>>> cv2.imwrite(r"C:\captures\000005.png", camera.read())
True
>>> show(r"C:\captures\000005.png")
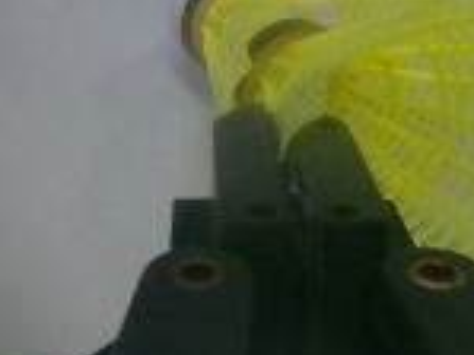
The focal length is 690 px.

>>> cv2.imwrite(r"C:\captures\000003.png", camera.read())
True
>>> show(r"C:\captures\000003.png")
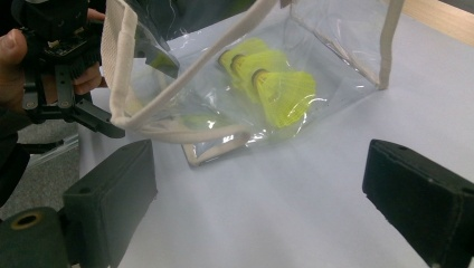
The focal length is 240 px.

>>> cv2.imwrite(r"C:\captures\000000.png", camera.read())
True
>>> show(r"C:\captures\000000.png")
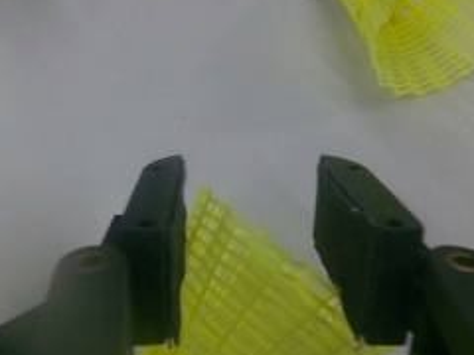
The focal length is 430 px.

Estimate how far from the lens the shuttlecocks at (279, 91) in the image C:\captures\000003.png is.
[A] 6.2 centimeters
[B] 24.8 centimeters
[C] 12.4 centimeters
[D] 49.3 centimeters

B

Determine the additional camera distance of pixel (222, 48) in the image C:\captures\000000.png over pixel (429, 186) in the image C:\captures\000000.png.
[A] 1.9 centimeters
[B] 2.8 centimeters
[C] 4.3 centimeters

C

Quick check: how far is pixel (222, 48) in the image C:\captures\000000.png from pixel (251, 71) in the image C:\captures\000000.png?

2.2 centimeters

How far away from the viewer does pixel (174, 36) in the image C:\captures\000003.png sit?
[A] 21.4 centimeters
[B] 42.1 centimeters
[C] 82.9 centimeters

B

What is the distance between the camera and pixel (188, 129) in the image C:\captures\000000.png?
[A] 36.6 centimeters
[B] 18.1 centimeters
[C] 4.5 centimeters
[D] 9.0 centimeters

B

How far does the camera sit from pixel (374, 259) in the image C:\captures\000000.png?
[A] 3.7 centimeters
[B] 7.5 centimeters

B

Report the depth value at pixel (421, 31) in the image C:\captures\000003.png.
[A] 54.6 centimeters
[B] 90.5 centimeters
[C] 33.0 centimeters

C

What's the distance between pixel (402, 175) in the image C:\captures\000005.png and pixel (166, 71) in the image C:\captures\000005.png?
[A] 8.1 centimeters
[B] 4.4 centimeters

A

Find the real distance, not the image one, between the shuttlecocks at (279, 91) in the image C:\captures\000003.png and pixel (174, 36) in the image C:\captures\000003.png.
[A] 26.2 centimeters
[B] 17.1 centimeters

A

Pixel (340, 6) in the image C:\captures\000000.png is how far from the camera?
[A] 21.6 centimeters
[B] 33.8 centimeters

A

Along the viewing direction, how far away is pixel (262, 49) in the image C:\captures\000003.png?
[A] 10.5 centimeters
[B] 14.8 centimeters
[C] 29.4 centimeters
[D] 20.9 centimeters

C

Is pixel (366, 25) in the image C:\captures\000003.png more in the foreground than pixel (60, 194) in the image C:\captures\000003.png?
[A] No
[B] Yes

B

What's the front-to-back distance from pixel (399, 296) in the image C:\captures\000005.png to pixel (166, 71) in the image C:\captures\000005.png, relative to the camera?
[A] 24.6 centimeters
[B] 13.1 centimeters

B

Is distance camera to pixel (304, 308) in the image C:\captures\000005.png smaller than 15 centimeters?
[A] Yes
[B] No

A

